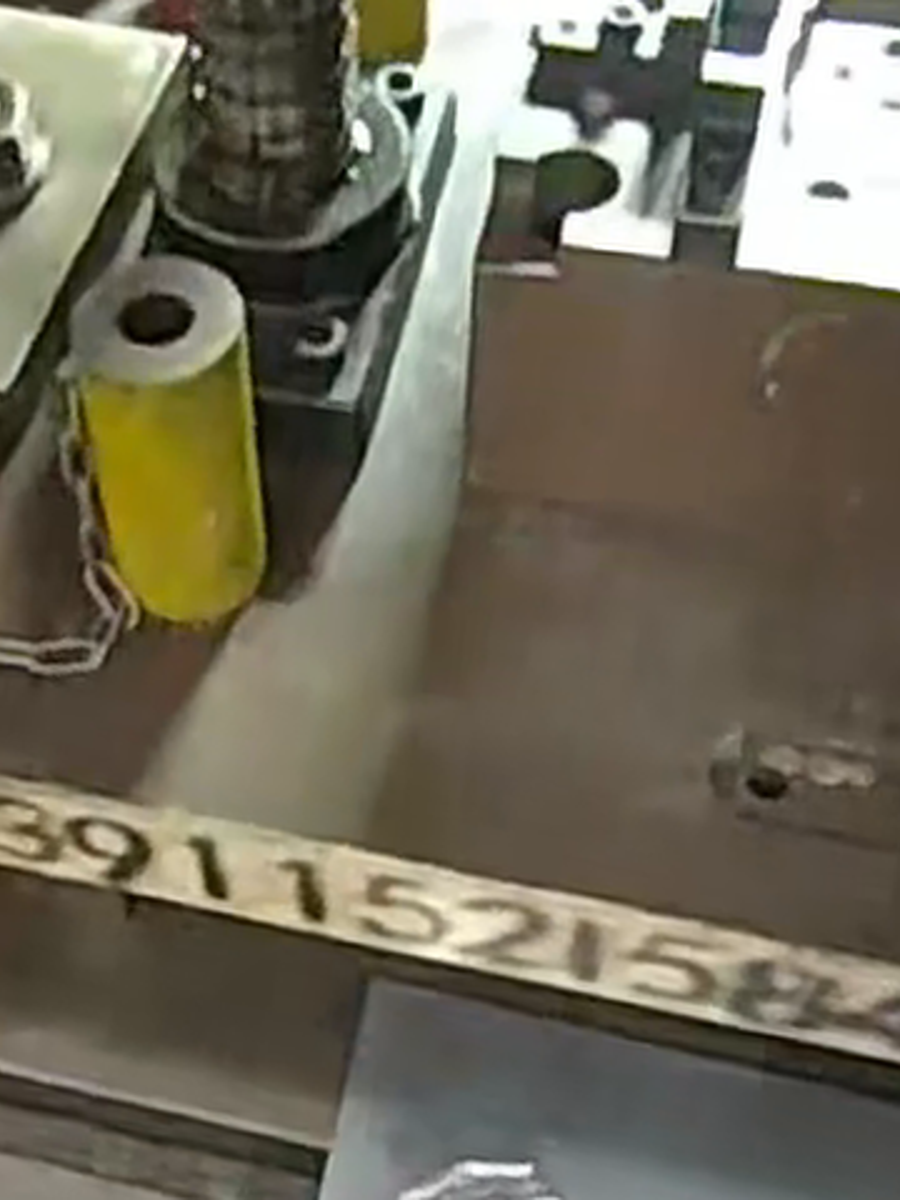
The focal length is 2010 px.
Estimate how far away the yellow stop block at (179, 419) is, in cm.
48.6
